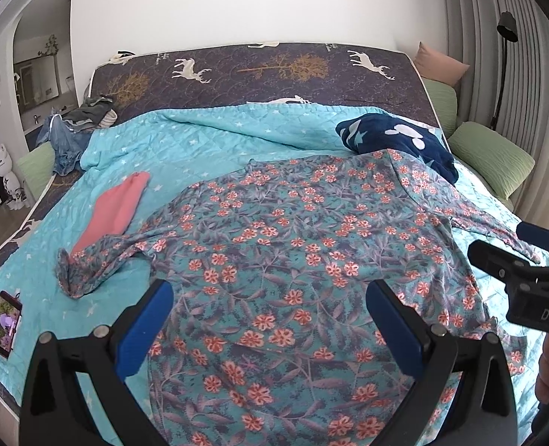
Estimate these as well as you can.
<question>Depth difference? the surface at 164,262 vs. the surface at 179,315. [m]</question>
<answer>Depth-wise, the surface at 164,262 exceeds the surface at 179,315 by 0.058 metres.</answer>
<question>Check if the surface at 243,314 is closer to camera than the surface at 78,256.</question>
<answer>Yes.</answer>
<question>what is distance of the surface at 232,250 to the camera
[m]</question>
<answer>The surface at 232,250 lies at roughly 0.257 metres from the camera.</answer>
